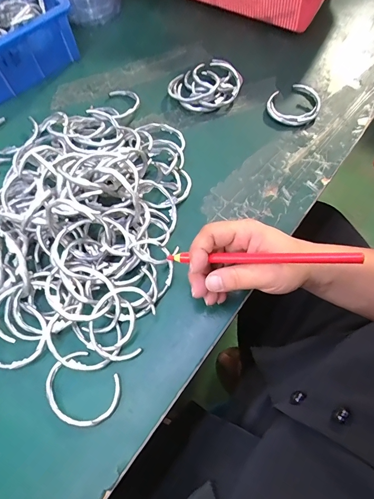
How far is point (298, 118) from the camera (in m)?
0.43
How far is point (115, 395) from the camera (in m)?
0.29
